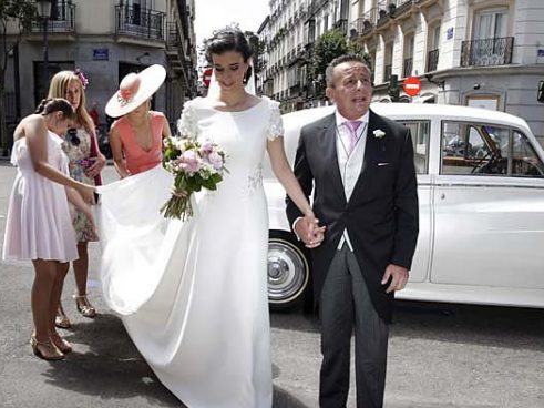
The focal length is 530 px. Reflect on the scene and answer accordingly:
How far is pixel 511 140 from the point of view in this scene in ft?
14.7

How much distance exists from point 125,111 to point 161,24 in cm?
2329

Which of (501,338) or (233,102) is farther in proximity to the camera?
(501,338)

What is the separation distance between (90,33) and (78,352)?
22.3 metres

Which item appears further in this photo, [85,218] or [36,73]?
[36,73]

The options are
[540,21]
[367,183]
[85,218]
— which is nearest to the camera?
[367,183]

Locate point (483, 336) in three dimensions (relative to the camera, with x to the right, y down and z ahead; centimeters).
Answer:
(176, 110, 445)

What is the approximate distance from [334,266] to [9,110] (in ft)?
81.4

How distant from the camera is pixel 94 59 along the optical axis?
23.6 metres

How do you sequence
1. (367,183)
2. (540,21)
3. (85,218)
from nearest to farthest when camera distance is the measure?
(367,183) < (85,218) < (540,21)

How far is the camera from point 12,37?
23.7 metres

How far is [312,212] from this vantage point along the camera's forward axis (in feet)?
9.57

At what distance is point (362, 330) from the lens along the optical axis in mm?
2852

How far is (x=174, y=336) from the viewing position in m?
3.23

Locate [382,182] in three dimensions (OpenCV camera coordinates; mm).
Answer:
(562, -109, 2705)

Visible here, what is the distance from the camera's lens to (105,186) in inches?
147

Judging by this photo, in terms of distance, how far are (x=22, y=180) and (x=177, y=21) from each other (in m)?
35.9

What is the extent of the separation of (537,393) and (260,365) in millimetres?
1902

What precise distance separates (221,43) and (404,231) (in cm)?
139

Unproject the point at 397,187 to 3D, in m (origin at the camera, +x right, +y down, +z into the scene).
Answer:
(0.65, -0.08, 2.75)

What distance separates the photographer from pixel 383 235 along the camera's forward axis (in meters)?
2.76

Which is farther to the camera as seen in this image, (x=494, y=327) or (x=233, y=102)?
(x=494, y=327)

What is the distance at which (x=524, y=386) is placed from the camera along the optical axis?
11.9 ft
